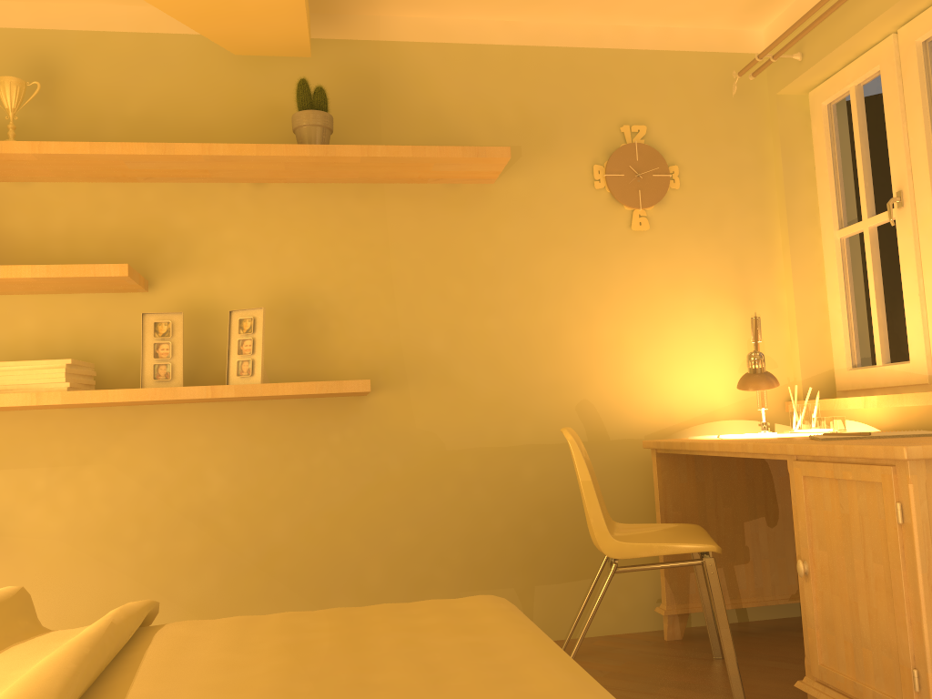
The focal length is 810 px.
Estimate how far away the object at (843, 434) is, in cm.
220.3
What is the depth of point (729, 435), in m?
2.873
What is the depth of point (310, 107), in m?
2.780
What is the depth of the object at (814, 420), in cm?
289.1
